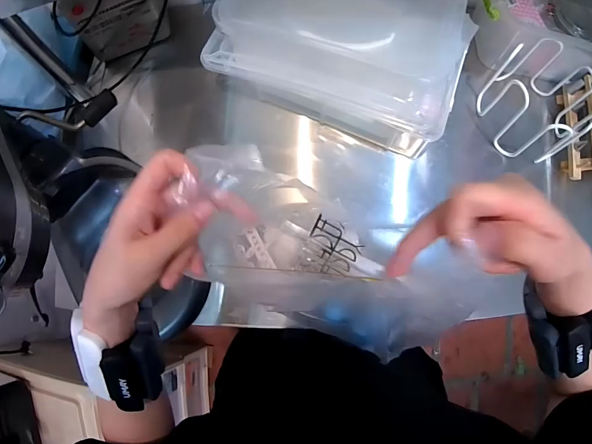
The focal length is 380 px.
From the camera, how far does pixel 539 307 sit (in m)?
0.251

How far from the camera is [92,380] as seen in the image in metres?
0.256

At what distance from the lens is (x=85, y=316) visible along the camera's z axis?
24.3cm

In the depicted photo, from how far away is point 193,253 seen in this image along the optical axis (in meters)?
0.265

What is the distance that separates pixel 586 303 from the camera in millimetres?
220

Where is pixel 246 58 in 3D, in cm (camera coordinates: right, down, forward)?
(-7.3, -22.8, 49.5)

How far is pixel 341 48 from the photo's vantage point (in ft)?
1.556

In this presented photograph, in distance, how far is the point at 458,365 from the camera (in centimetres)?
124.6

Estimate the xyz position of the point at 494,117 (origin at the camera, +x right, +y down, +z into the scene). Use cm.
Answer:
(34.7, -17.9, 58.2)

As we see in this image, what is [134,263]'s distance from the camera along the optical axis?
0.224 metres

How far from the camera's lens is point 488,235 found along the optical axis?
17.7 cm

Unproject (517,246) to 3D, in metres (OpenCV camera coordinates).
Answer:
(0.112, 0.014, 0.170)
